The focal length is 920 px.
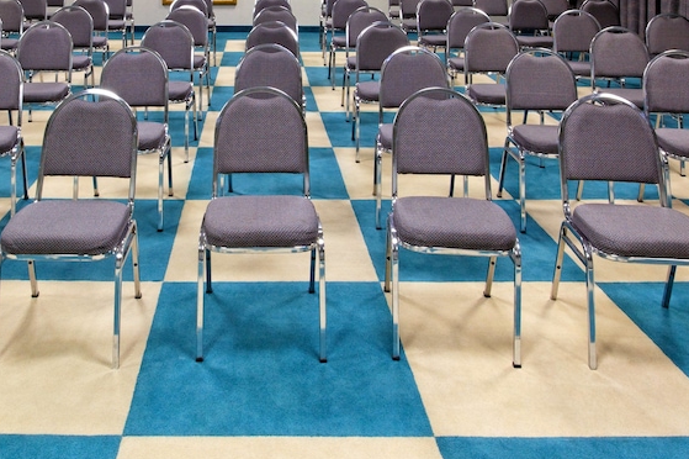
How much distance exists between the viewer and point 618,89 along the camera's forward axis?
7.37 m

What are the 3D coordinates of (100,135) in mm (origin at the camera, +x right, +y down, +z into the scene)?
(-1148, -444, 4292)

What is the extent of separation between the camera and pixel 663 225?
151 inches

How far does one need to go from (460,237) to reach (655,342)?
104 cm

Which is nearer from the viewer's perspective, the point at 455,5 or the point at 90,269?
the point at 90,269

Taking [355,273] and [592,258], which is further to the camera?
[355,273]

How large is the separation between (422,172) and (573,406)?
148cm

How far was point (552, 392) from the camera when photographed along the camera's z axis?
358 cm

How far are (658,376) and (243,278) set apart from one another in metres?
2.10

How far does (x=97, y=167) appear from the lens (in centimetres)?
432

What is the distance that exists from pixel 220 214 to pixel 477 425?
141 centimetres

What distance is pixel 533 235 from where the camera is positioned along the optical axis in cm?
554

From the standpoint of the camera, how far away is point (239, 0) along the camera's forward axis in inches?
661

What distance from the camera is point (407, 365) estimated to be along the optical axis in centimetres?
380

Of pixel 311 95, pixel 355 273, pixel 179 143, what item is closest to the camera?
pixel 355 273

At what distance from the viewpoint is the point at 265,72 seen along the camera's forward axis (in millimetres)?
6177

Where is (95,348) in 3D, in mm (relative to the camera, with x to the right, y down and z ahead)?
(-1062, 506, 3926)

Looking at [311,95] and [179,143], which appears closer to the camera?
[179,143]

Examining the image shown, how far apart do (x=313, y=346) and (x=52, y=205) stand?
131 centimetres

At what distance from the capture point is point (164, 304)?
14.5 ft

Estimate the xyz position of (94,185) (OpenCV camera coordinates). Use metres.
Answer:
(-1.69, -0.30, 6.18)

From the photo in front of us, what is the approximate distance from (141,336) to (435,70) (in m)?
3.15

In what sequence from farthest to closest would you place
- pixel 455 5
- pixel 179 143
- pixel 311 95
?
pixel 455 5, pixel 311 95, pixel 179 143
